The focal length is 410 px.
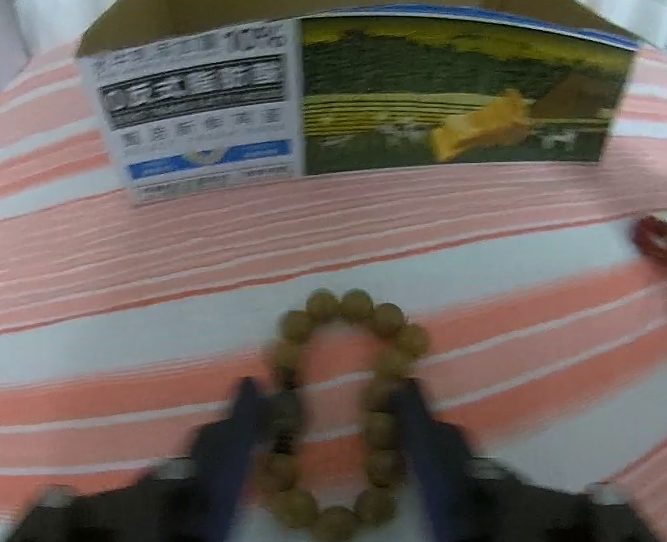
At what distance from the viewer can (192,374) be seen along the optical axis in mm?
128

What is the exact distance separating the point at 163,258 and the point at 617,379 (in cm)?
18.6

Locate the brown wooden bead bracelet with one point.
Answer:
[342, 420]

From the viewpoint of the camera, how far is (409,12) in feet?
0.443

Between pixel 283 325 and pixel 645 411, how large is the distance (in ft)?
0.458

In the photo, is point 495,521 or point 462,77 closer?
point 495,521

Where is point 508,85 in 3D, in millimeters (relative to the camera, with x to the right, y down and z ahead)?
(81, -87, 166)

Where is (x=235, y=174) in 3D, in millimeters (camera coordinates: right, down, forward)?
(-45, -45, 183)

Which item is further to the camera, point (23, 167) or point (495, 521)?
point (23, 167)

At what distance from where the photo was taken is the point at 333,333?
13.8 cm

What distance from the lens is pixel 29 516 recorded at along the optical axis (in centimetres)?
5.4

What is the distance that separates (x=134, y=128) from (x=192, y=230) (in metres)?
0.052

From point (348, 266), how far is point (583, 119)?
15.8cm

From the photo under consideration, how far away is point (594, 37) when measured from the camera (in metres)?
0.146

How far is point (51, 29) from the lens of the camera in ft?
1.248

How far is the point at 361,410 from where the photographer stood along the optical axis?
4.76 inches

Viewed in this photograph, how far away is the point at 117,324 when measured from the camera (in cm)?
14.0

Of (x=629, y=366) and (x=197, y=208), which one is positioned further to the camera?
(x=197, y=208)
